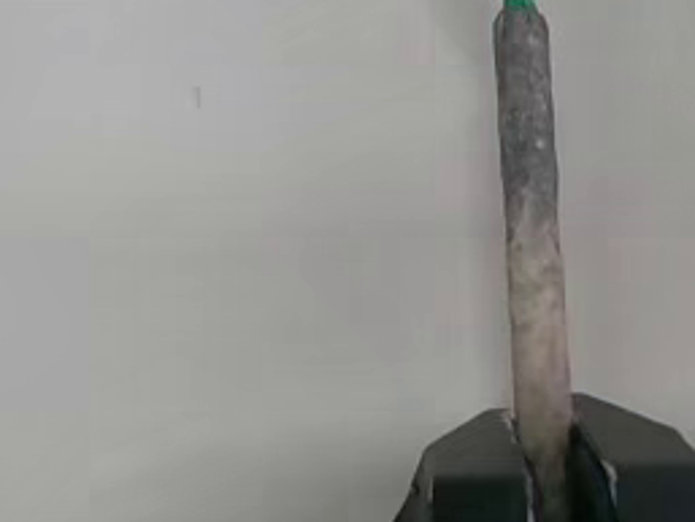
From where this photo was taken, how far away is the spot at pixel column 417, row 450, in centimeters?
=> The depth is 10 centimeters.
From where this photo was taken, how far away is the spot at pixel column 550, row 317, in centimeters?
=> The depth is 10 centimeters.
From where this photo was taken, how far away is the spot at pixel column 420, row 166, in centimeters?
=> The depth is 11 centimeters.
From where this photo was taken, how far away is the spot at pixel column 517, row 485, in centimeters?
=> The depth is 8 centimeters.
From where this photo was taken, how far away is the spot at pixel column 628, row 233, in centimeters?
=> The depth is 10 centimeters.
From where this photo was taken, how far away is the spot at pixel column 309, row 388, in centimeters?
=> The depth is 10 centimeters.
